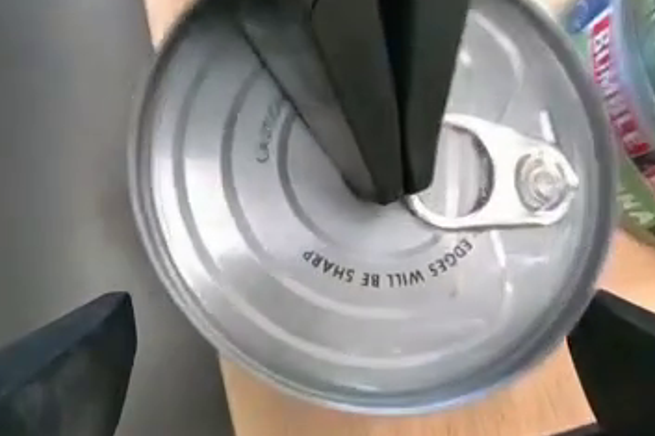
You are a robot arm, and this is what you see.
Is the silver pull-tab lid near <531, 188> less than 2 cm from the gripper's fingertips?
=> No
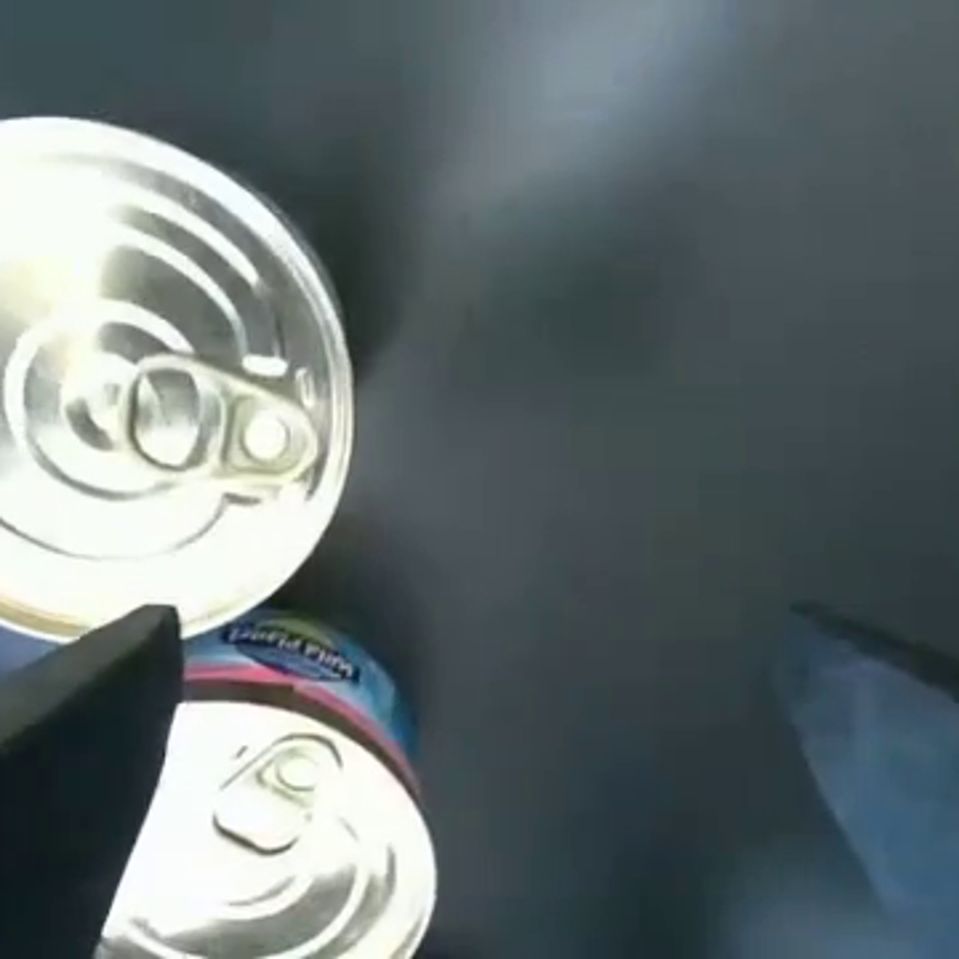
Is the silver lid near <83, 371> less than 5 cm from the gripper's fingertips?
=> No
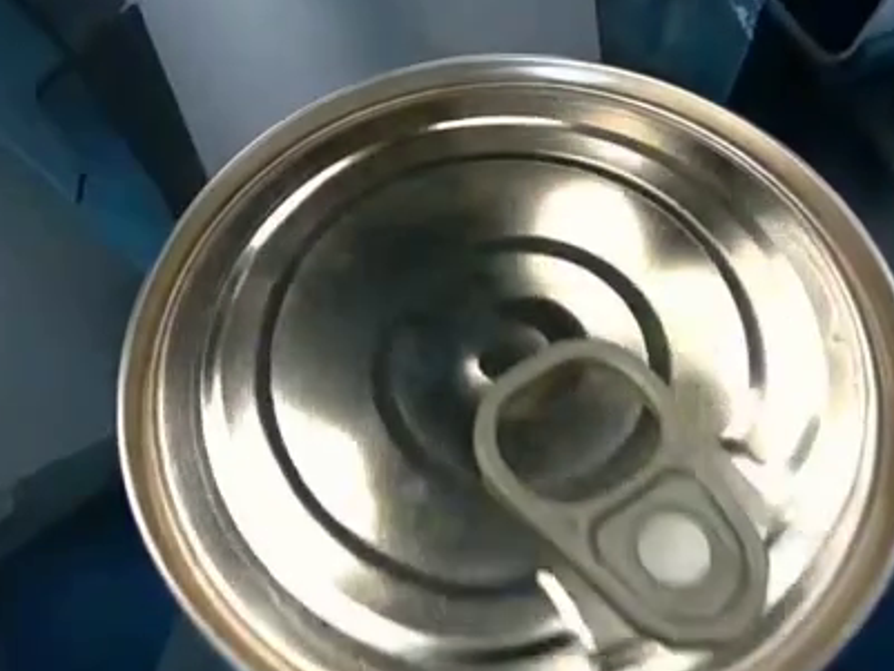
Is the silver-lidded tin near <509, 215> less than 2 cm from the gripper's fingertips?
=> No
